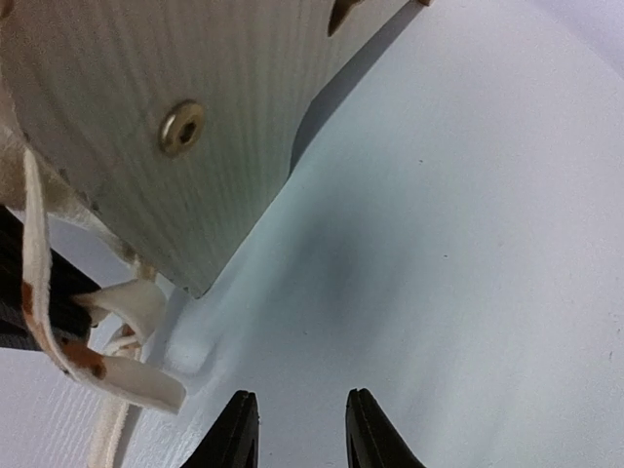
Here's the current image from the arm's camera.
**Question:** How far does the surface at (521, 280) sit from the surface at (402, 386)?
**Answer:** 97 millimeters

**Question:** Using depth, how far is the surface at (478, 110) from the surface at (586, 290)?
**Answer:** 151 millimeters

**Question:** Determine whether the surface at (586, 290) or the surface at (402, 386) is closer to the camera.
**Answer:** the surface at (402, 386)

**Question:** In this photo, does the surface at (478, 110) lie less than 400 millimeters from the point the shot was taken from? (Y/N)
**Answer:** Y

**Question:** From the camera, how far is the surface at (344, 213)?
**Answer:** 169 millimeters

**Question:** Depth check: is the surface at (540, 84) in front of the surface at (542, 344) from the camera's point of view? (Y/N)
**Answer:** N

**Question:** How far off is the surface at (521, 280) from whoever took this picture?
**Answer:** 168 millimeters

